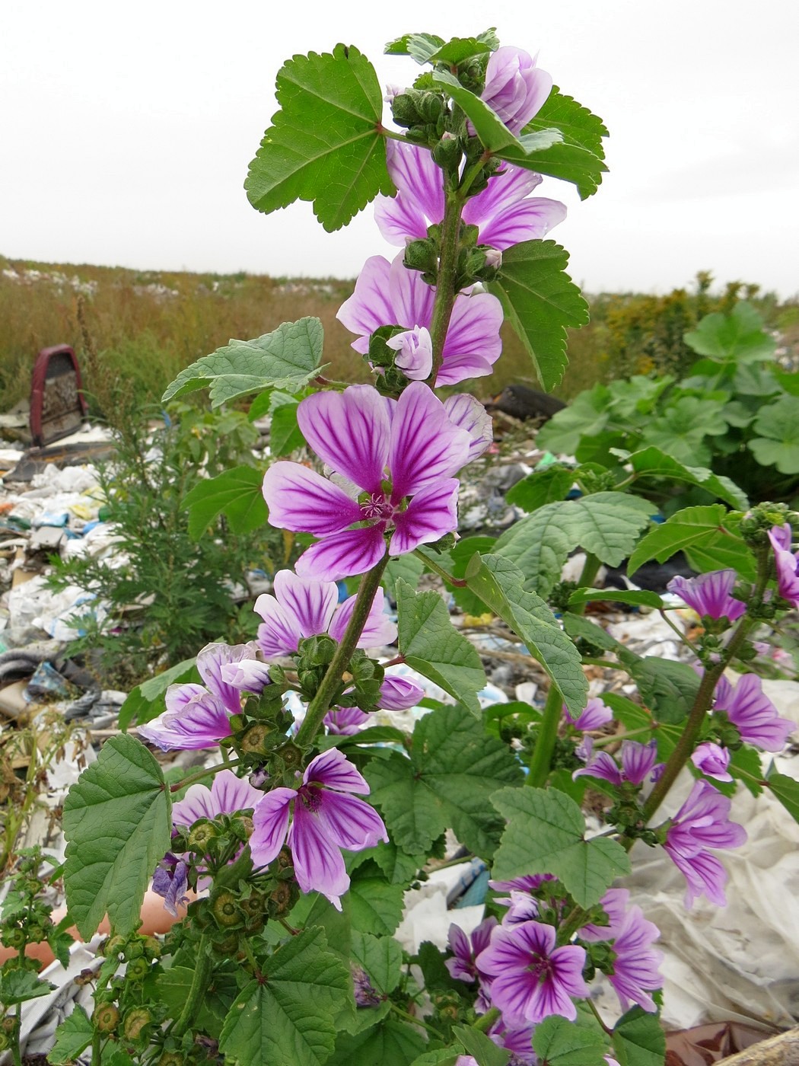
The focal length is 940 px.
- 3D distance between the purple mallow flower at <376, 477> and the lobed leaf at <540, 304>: 0.07 metres
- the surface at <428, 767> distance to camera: 0.36 metres
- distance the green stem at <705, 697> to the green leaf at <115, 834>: 0.22 metres
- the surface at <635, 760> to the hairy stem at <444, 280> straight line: 0.23 metres
